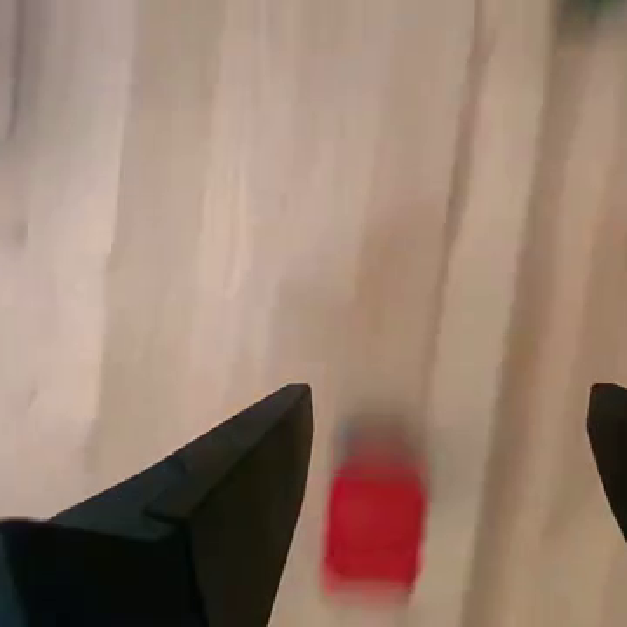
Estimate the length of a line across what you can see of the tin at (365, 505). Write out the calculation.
True span ≈ 4.8 cm
Endpoints: (327, 501), (426, 513)
Span in the image = √((426 - 327)² + (513 - 501)²) = 100 px
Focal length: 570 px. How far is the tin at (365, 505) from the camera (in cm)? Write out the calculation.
Depth = focal length × true span / span in the image = 570 × 4.8 / 100 = 27.4 cm
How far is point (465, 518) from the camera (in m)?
0.36
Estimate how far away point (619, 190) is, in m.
0.35
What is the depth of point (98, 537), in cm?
4.8
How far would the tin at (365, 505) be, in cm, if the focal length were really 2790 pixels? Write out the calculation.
Depth = focal length × true span / span in the image = 2790 × 4.8 / 100 = 133.9 cm
